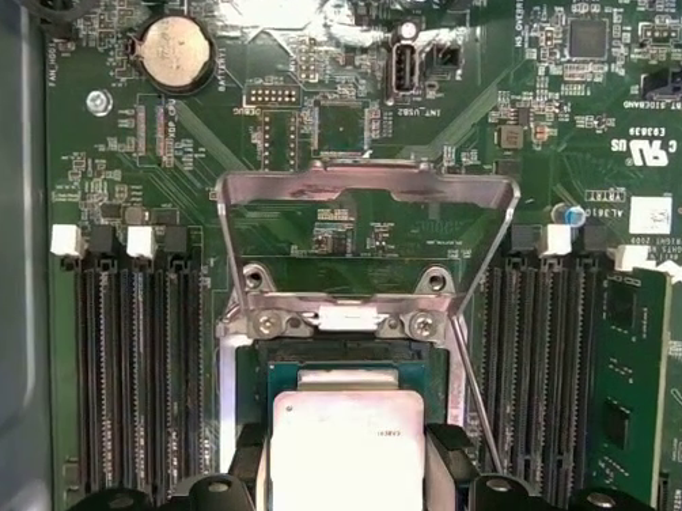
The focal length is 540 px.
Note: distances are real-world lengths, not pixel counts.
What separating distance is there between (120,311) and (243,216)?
0.155 ft

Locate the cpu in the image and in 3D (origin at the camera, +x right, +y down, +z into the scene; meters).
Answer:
(348, 455), at (0.002, 0.055, 0.151)

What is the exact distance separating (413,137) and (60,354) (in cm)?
12.6

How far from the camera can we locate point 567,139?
16.6 cm

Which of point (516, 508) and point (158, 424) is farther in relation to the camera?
point (158, 424)

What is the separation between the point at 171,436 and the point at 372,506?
64 mm

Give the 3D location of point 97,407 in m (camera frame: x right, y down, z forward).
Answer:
(-0.075, 0.047, 0.163)

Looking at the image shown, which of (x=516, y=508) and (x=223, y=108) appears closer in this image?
(x=516, y=508)

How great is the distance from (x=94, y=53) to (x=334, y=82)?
0.237 feet

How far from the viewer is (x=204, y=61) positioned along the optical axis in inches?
5.97

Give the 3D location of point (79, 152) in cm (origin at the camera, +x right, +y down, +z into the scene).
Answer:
(-7.9, -3.1, 15.7)

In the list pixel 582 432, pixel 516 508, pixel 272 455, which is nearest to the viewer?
pixel 516 508

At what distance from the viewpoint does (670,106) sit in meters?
0.167

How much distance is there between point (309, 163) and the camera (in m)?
0.162

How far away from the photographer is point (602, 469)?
0.165 m

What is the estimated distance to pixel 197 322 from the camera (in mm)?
163

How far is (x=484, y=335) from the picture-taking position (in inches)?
6.65

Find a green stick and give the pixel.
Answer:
[629, 381]

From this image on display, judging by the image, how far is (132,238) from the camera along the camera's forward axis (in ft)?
0.470
